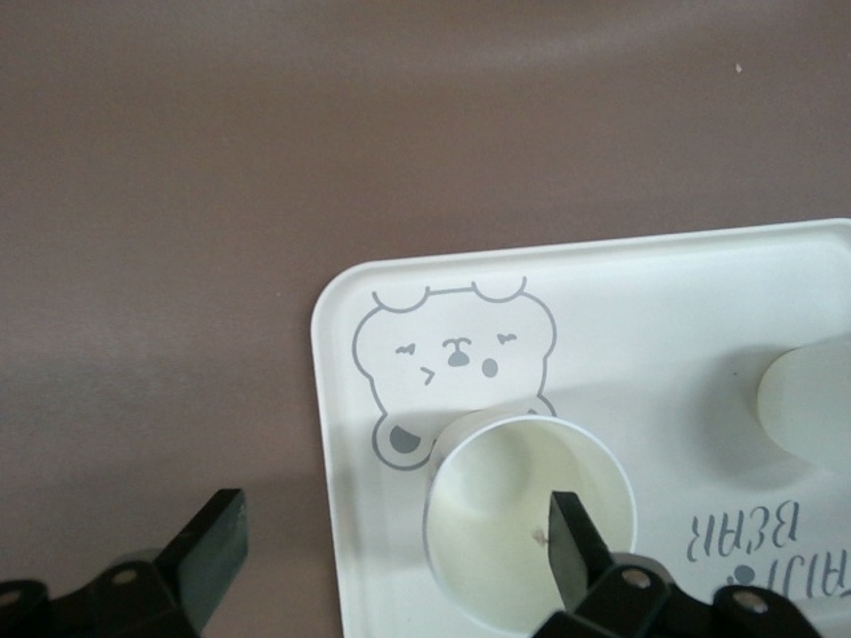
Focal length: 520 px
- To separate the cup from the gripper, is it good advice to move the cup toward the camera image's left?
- no
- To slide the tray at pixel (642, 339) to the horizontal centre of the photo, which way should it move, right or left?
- left
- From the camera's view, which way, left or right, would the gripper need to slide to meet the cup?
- right
